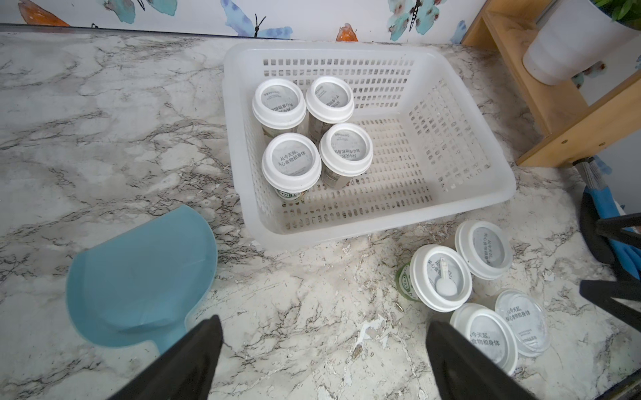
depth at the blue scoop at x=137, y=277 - 261mm
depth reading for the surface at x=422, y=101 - 391mm
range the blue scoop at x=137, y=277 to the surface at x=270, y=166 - 195mm
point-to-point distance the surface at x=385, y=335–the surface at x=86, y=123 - 494mm
